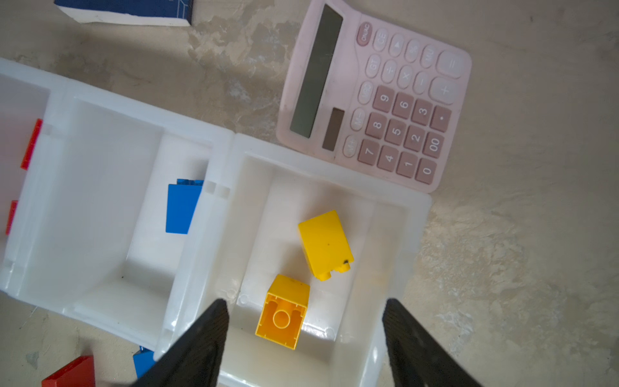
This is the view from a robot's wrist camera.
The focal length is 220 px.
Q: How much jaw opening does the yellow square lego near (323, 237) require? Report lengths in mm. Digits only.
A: 34
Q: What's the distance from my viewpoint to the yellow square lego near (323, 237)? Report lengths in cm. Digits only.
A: 17.0
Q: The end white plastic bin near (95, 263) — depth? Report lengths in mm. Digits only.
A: 189
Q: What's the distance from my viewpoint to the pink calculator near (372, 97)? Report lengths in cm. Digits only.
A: 18.1
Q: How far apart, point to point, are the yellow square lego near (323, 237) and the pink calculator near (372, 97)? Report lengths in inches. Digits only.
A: 4.5
